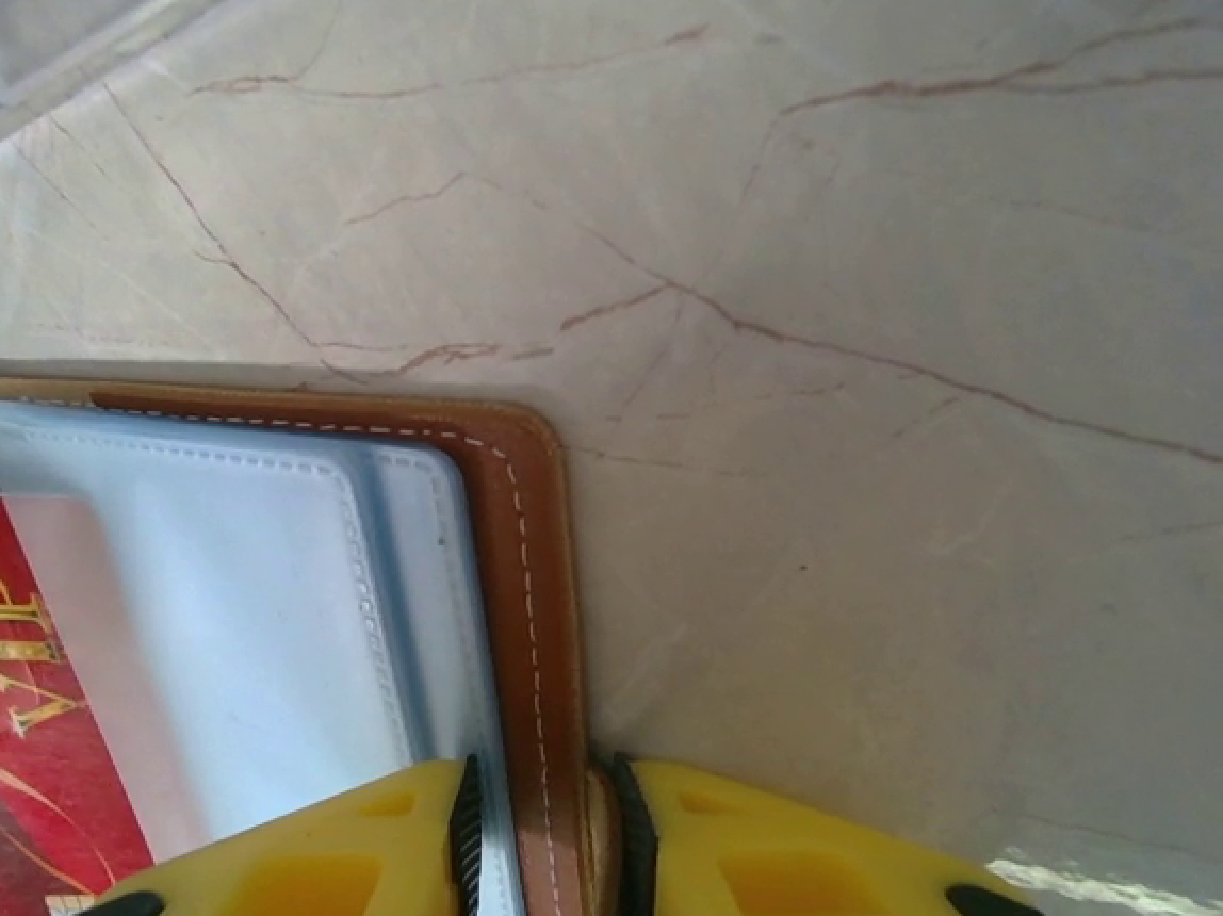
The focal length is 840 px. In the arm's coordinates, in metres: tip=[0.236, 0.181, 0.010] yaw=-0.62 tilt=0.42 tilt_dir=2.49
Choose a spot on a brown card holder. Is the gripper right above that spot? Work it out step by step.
Brown card holder: at (506, 450)
Spot straight below the gripper: (548, 802)
Gap right in the picture ~ -0.004 m
Gap up in the picture ~ 0.042 m
Picture right, in the arm's axes = (cos(yaw), sin(yaw)) = (cos(-0.62), sin(-0.62)) = (0.814, -0.581)
Picture up, in the arm's axes = (-sin(yaw), cos(yaw)) = (0.581, 0.814)
Move = gap right * picture right + gap up * picture up = -0.004 * (0.814, -0.581) + 0.042 * (0.581, 0.814) = (0.021, 0.037) m
Goal = tip + move = (0.236, 0.181) + (0.021, 0.037) = (0.257, 0.218) m
Length of the move = sqrt(0.021**2 + 0.037**2) = 0.043 m
Lined up (within 0.02 m)? 0.043 >= 0.02, so no
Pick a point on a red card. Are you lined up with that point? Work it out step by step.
Red card: at (26, 829)
Spot straight below the gripper: (548, 802)
Gap right in the picture ~ -0.080 m
Gap up in the picture ~ -0.027 m
Picture right, in the arm's axes = (cos(yaw), sin(yaw)) = (cos(-0.62), sin(-0.62)) = (0.814, -0.581)
Picture up, in the arm's axes = (-sin(yaw), cos(yaw)) = (0.581, 0.814)
Move = gap right * picture right + gap up * picture up = -0.080 * (0.814, -0.581) + (-0.027) * (0.581, 0.814) = (-0.081, 0.025) m
Goal = tip + move = (0.236, 0.181) + (-0.081, 0.025) = (0.155, 0.206) m
Length of the move = sqrt((-0.081)**2 + 0.025**2) = 0.085 m
Lined up (within 0.02 m)? 0.085 >= 0.02, so no
